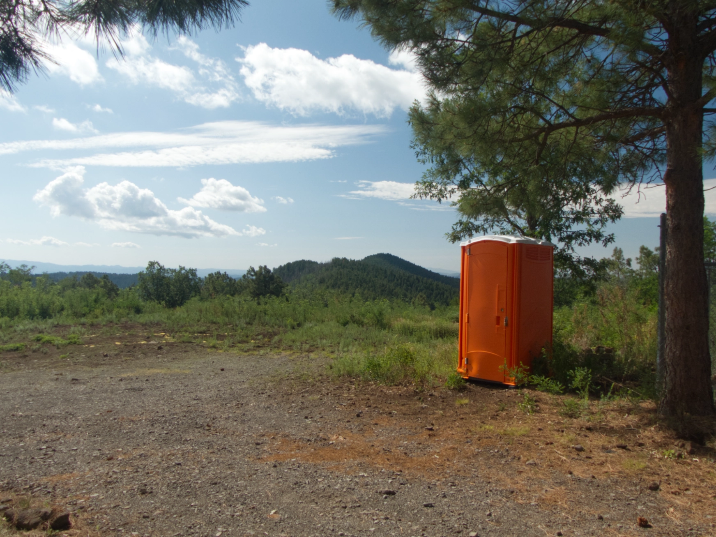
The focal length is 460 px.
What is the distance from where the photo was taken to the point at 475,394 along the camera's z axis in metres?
5.87

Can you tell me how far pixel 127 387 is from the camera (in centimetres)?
647

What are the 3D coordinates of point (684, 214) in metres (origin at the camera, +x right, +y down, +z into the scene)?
(3.14, -0.52, 4.39)

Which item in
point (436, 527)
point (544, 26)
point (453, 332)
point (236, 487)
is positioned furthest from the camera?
point (453, 332)

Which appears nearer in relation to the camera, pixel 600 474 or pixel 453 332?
pixel 600 474

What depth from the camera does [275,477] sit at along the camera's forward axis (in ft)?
11.0

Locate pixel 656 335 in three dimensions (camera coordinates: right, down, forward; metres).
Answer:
(4.98, 1.11, 7.62)

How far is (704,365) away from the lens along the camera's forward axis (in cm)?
436

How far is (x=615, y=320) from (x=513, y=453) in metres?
5.84

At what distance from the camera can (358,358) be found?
765 centimetres

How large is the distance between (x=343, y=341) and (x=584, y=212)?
6.95m

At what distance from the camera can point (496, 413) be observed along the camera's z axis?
506 centimetres

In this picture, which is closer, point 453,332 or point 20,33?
point 20,33

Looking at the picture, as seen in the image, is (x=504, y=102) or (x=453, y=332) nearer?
(x=504, y=102)

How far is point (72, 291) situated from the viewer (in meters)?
15.9

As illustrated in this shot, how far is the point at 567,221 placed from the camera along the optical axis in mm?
11989

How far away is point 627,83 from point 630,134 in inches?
25.1

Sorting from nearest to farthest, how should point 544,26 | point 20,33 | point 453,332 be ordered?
1. point 20,33
2. point 544,26
3. point 453,332

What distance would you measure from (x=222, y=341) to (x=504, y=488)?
353 inches

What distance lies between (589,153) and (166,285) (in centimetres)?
1874

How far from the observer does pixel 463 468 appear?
3552mm

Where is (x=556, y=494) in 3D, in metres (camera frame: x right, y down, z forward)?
(1.33, 1.51, 3.08)

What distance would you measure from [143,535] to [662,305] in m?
5.18
